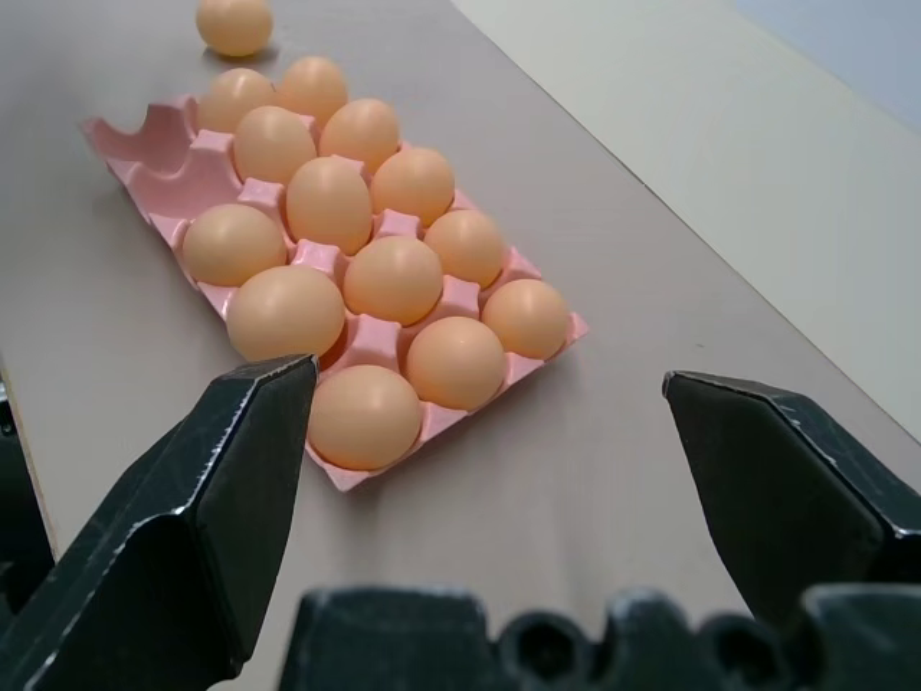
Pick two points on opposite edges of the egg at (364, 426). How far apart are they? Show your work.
Real size ≈ 3.8 cm
Opposite edges: (364, 366), (364, 470)
Apparent size = 470 − 366 = 104 px
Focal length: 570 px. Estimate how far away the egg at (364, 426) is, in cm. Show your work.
Depth = focal length × real size / apparent size = 570 × 3.8 / 104 = 20.8 cm
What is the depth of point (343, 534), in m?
0.202
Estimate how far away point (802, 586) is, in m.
0.067
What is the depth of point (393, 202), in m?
0.280
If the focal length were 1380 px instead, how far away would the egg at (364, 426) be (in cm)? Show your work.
Depth = focal length × real size / apparent size = 1380 × 3.8 / 104 = 50.4 cm
